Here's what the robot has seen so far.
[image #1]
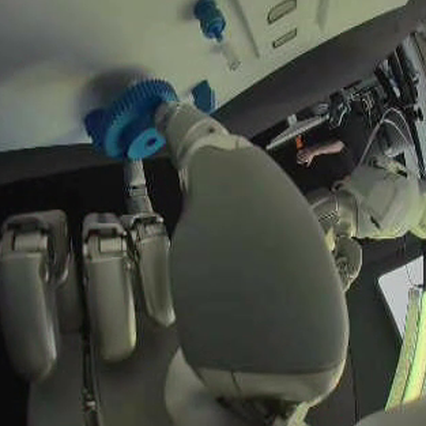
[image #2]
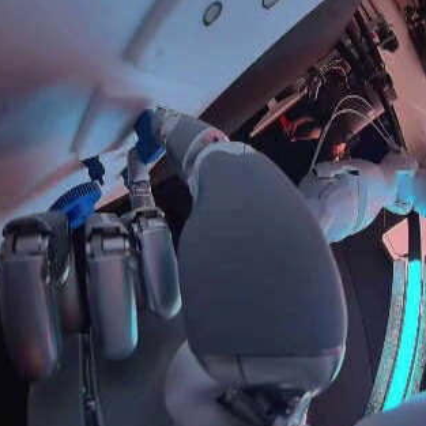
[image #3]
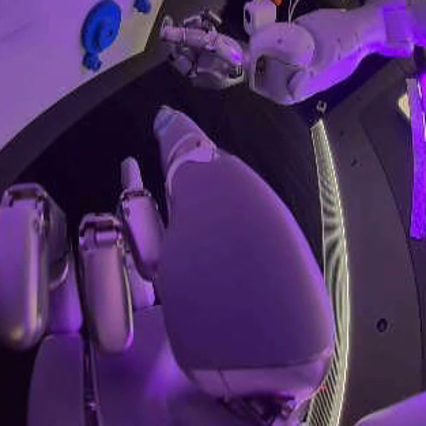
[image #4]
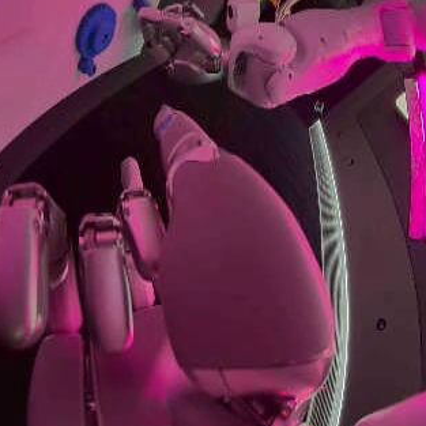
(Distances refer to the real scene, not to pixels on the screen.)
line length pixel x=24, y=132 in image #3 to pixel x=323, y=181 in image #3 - 202.5 cm
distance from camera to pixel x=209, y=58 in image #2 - 11.4 cm
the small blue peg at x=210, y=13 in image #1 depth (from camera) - 7.4 cm
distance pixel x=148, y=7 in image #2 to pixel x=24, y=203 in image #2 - 14.0 cm
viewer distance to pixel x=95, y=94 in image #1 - 9.7 cm
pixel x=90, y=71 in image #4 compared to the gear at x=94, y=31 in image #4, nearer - The gear at x=94, y=31 in image #4
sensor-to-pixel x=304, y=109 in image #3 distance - 204.7 cm
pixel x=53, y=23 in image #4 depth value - 9.0 cm
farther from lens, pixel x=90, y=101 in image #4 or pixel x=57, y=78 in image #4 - Pixel x=90, y=101 in image #4
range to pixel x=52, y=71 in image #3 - 12.8 cm
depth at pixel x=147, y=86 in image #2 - 9.7 cm
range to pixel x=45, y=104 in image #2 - 5.2 cm
